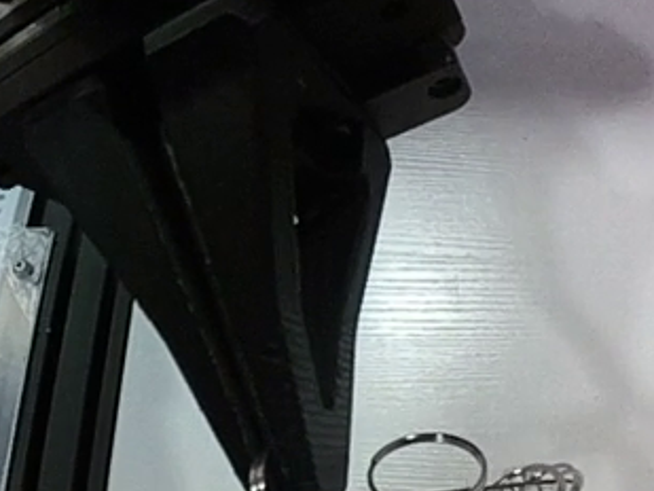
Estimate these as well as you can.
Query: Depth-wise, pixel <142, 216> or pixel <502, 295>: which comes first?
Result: pixel <142, 216>
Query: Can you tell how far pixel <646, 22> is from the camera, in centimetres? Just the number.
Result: 54.4
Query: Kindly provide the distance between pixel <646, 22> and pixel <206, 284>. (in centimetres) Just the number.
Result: 55.0
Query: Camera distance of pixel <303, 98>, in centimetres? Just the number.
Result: 12.5
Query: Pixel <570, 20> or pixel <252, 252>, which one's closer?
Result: pixel <252, 252>
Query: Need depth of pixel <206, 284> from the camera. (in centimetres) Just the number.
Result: 11.4
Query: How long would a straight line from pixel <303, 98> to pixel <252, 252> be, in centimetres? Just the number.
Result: 3.2
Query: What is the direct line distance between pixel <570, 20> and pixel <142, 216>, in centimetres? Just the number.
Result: 51.5
